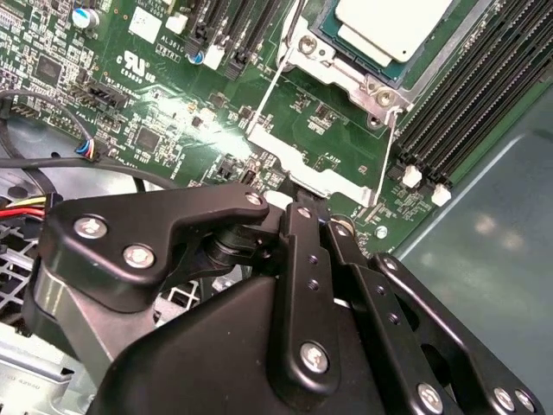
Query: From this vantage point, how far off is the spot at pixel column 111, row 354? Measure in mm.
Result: Approximately 61mm.
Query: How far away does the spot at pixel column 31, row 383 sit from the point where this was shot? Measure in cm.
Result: Approximately 16cm.
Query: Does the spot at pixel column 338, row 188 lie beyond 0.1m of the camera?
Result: Yes.
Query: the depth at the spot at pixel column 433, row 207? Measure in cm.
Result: Approximately 20cm.
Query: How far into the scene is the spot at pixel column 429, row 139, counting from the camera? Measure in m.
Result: Approximately 0.18m.
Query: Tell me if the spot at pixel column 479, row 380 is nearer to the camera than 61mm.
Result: No.
